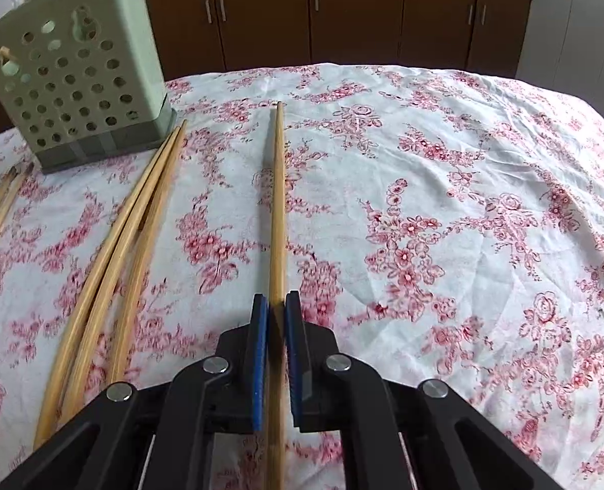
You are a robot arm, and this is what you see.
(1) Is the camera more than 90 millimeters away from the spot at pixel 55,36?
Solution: Yes.
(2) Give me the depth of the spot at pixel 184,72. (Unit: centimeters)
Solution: 115.7 centimeters.
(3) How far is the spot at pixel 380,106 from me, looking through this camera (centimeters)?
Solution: 24.0 centimeters.
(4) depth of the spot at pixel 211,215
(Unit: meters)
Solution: 0.166 meters.
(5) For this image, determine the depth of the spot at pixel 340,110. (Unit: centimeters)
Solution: 23.4 centimeters.
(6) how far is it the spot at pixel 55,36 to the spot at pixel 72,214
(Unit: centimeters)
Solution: 12.2 centimeters.
